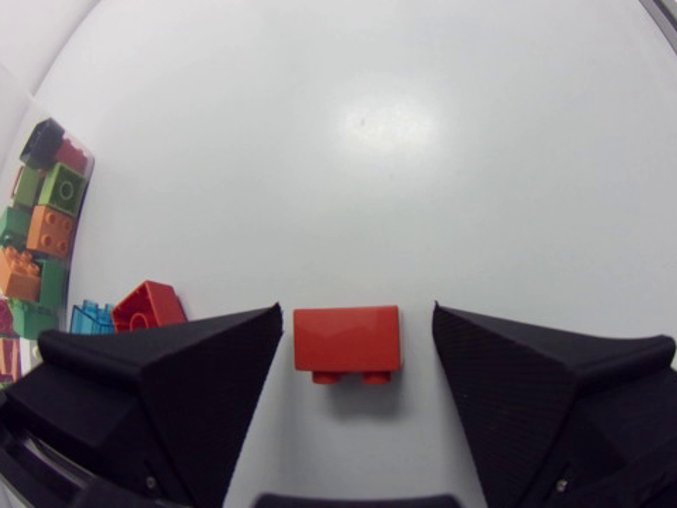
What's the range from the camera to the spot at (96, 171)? 18.7 centimeters
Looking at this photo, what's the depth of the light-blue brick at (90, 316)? 12.1 centimeters
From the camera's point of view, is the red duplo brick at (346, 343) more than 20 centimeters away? No
